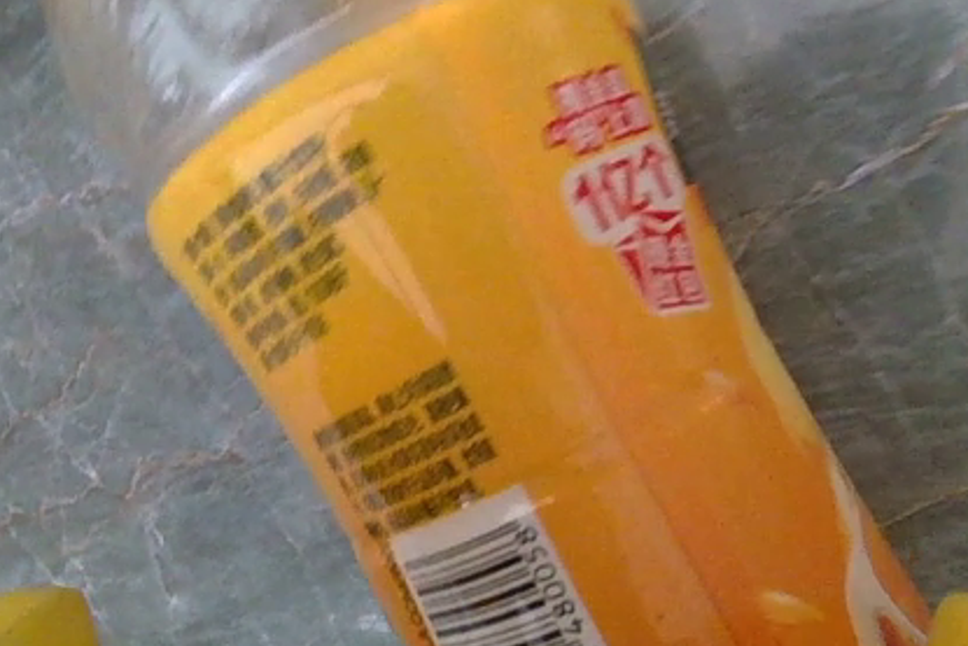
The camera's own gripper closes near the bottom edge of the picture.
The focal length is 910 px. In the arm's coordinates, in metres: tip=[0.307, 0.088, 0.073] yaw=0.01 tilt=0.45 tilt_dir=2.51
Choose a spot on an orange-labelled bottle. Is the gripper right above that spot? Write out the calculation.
Orange-labelled bottle: pixel (523, 439)
Going straight down, the gripper lands at: (517, 626)
Gap right in the image: about 0.000 m
Gap up in the image: about 0.020 m
Image right, in the arm's axes = (cos(yaw), sin(yaw)) = (cos(0.01), sin(0.01)) = (1.000, 0.010)
Image up, in the arm's axes = (-sin(yaw), cos(yaw)) = (-0.010, 1.000)
Move = gap right * image right + gap up * image up = 0.000 * (1.000, 0.010) + 0.020 * (-0.010, 1.000) = (0.000, 0.020) m
Goal = tip + move = (0.307, 0.088) + (0.000, 0.020) = (0.307, 0.108) m
Length of the move = sqrt(0.000^2 + 0.020^2) = 0.02000 m
Lined up (within 0.02 m)? 0.02000 >= 0.02, so no
